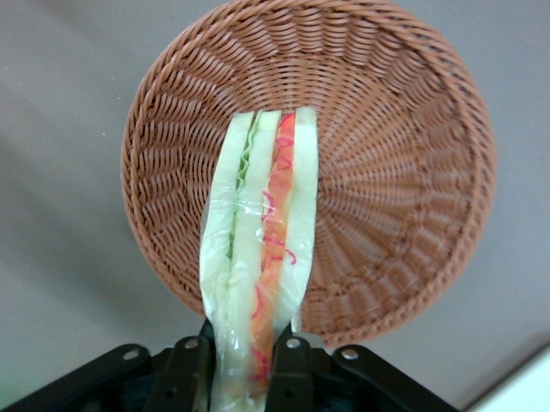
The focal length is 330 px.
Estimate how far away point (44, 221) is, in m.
0.35
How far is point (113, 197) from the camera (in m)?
0.34
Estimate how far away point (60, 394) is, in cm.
9.1
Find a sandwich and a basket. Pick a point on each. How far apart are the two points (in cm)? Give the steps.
Sandwich: pixel (259, 258), depth ≈ 14.3 cm
Basket: pixel (404, 154), depth ≈ 28.8 cm
Difference in the image plane ≈ 13.7 cm
Depth difference = 28.8 - 14.3 = 14.5 cm
Distance = √(difference in the image plane² + depth difference²) = √(13.7² + 14.5²) = 19.9 cm
